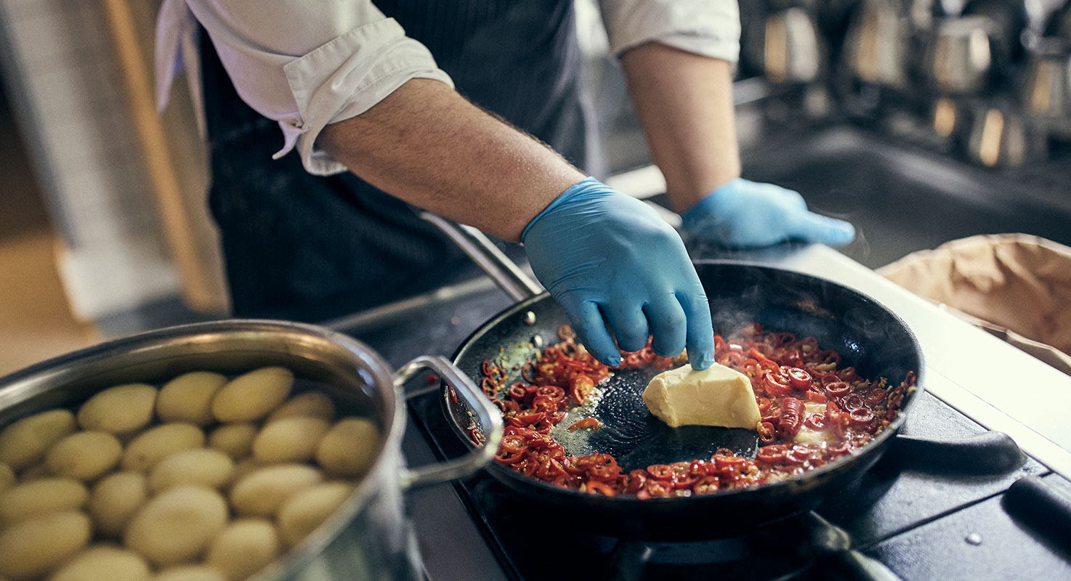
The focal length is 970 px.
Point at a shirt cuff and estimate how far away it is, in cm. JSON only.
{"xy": [349, 85], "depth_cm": 68.8}
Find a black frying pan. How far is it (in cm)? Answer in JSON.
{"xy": [668, 444], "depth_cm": 62.1}
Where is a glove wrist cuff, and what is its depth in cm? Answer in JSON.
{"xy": [562, 200], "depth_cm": 69.4}
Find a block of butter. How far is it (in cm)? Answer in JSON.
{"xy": [702, 397], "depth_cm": 62.3}
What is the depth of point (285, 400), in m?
0.491
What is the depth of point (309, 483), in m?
0.443
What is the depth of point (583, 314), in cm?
65.8
